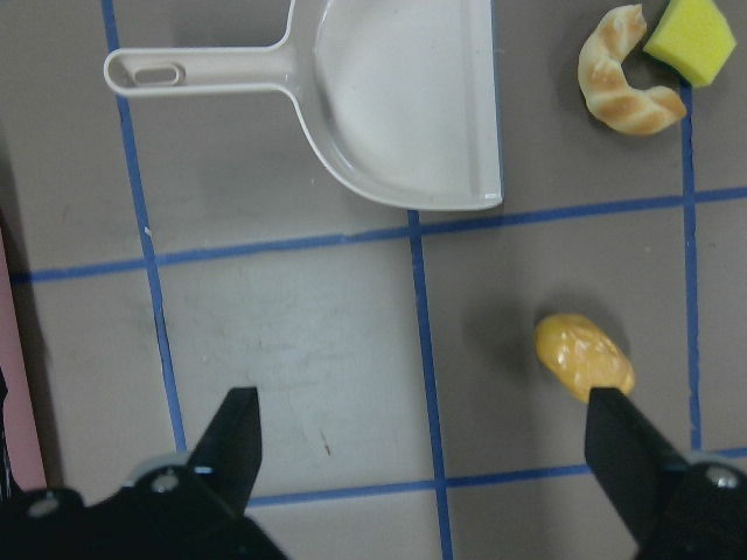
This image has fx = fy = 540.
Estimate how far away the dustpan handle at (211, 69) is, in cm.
40.9
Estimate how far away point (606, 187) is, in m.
0.480
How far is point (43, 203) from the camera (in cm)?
47.6
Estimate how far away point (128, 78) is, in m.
0.423
